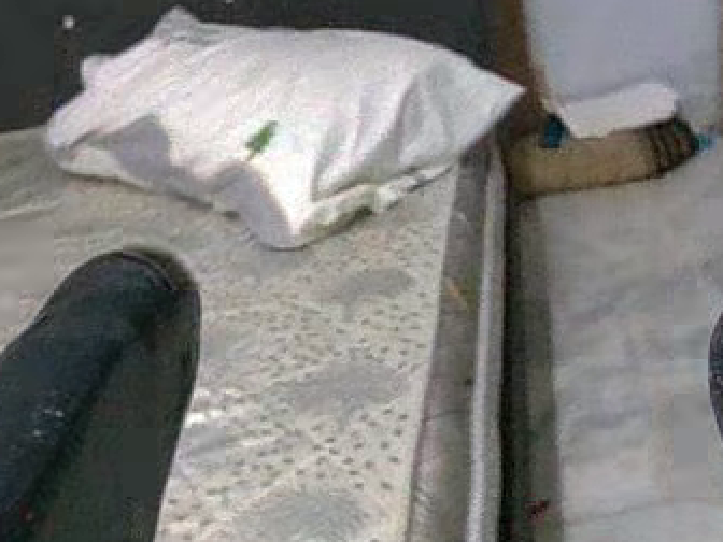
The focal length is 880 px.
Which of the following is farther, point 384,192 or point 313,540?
point 384,192

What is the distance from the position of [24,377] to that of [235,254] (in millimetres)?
947

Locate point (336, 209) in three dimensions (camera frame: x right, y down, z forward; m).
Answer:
(-0.026, -0.069, 0.977)

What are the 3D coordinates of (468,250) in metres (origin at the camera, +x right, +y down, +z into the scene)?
(0.117, -0.023, 0.948)

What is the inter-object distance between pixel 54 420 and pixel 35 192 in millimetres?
1338

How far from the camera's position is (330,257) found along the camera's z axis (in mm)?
960

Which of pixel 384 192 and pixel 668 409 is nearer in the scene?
pixel 384 192

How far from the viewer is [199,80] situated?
43.83 inches

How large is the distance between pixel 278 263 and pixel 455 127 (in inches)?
10.92

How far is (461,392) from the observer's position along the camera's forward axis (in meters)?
0.776

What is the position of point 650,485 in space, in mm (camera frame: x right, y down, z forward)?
(372, 275, 1107)

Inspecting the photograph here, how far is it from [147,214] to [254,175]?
0.743 ft

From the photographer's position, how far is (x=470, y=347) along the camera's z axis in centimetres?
84.2

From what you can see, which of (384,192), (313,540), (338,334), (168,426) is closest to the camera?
(168,426)

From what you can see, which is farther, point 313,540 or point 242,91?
point 242,91

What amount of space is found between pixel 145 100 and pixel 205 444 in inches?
22.93

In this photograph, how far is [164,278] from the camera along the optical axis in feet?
0.315

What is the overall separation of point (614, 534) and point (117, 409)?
1080 millimetres

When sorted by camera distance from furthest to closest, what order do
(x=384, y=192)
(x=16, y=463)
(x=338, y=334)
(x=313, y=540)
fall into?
(x=384, y=192) > (x=338, y=334) > (x=313, y=540) > (x=16, y=463)

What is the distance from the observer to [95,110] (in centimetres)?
122.5

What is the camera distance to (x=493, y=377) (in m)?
0.854

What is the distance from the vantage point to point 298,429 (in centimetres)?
73.7

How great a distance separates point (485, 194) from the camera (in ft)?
3.587
